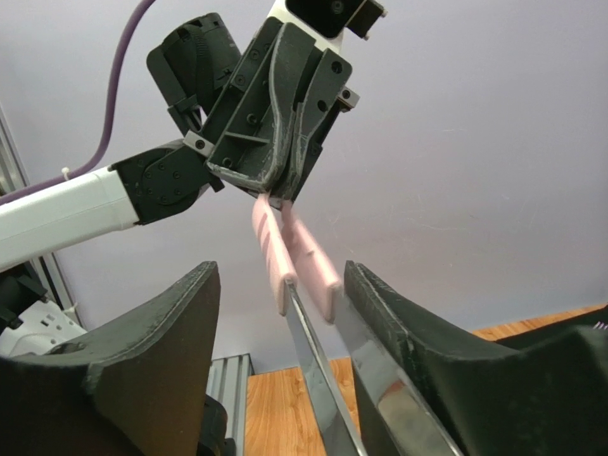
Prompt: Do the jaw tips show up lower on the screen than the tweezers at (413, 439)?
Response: no

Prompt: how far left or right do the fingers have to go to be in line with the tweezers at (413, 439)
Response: right: 23 millimetres

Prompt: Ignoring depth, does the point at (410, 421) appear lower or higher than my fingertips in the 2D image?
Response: lower

